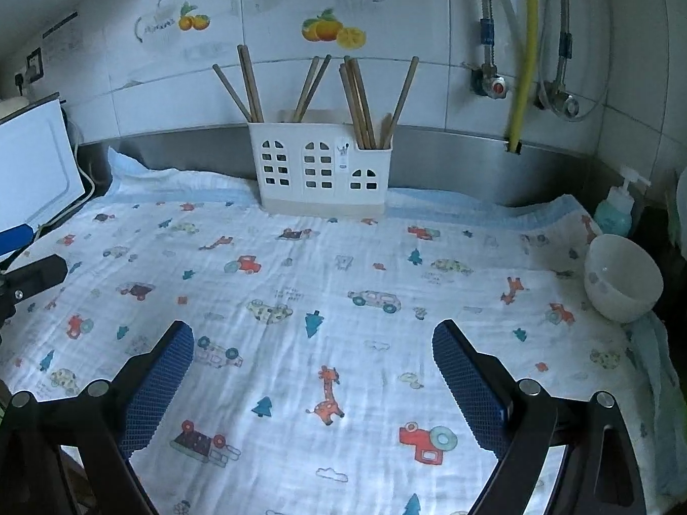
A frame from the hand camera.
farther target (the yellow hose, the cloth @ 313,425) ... yellow hose
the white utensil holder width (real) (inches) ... 7.4
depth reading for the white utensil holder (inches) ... 16.3
